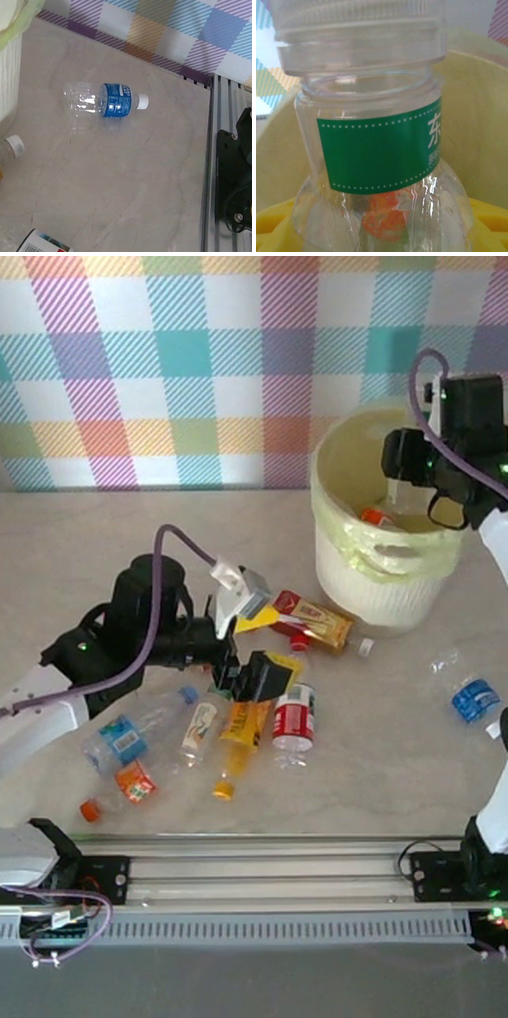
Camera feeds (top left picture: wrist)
Query: In this picture, the blue-labelled bottle located at (107, 99) is left of the gripper or right?
Result: Left.
Query: Looking down the gripper's axis, how far ahead of the tips is the blue-labelled bottle located at (107, 99)?
Result: 34.5 cm.
